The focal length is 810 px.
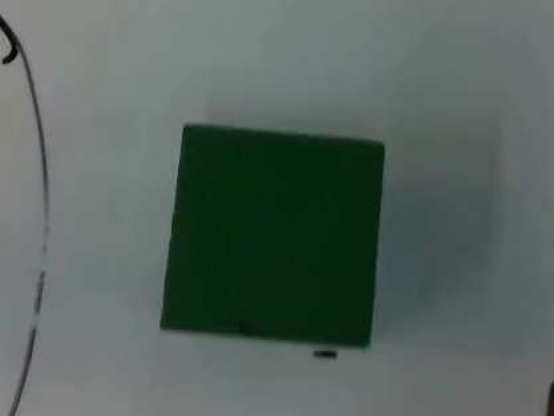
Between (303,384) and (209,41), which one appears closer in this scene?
(303,384)

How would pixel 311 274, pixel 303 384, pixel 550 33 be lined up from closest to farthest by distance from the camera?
pixel 311 274 < pixel 303 384 < pixel 550 33

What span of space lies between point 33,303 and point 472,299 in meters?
0.131

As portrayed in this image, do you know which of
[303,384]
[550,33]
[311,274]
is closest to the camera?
[311,274]

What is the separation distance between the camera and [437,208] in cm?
24.7

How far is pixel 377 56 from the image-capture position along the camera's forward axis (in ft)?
0.845

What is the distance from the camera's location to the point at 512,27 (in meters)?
0.258

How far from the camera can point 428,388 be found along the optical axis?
0.235 metres

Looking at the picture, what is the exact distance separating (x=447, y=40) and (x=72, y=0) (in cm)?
12.1

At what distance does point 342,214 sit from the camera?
0.195 meters

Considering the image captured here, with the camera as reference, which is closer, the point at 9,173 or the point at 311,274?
the point at 311,274

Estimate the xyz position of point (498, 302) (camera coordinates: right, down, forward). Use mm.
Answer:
(66, 28, 240)

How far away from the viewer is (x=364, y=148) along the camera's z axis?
0.199 metres

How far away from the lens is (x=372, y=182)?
19.6cm

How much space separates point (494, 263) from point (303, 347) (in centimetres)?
6.3

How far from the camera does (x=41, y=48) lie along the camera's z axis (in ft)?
0.860

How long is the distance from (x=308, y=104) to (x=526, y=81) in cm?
6.9

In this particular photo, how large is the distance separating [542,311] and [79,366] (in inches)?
5.43

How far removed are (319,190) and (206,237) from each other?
3.0cm

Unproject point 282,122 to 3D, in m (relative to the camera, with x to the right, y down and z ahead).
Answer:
(0.002, -0.027, 0.254)

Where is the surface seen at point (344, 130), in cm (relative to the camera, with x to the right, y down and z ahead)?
(2.1, -2.4, 25.3)

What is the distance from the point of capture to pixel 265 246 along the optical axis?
194mm
